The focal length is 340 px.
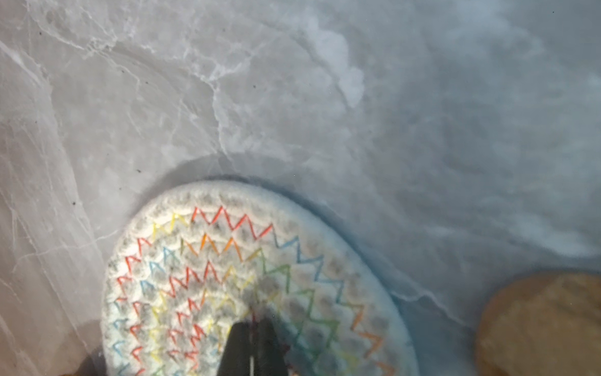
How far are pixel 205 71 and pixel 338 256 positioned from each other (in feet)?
0.205

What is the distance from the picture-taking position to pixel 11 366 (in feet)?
0.544

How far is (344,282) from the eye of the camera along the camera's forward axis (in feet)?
0.292

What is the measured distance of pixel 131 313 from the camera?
117 mm

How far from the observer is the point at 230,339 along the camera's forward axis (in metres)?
0.088

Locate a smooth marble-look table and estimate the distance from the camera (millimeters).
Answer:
(309, 5), 85 millimeters

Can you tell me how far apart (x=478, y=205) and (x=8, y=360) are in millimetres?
218

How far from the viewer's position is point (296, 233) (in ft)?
0.299

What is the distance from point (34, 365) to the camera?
157 mm

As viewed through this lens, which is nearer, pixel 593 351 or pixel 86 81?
pixel 593 351

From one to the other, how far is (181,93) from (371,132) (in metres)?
0.060

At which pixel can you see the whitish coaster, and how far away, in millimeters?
(230, 271), 101 millimeters

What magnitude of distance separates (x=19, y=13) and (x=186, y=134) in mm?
99

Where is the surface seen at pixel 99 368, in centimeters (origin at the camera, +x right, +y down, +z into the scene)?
(-8.2, 6.8, 13.9)

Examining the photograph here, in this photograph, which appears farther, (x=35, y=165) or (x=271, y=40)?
(x=35, y=165)

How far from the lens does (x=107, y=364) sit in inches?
4.94

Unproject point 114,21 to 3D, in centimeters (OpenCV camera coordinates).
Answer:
(-6.5, -5.5, 10.8)

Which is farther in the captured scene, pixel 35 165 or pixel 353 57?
pixel 35 165

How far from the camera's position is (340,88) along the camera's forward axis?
8.7 centimetres
